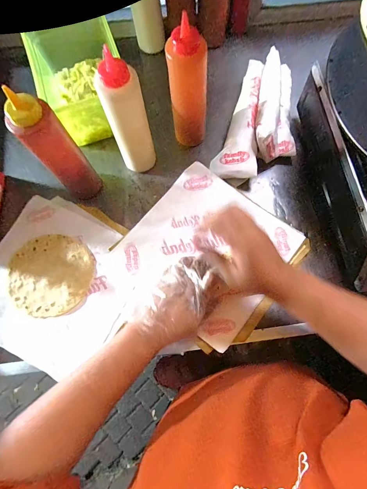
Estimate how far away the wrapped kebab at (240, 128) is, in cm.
52.6
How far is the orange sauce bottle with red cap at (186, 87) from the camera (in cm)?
44.6
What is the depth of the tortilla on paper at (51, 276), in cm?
47.0
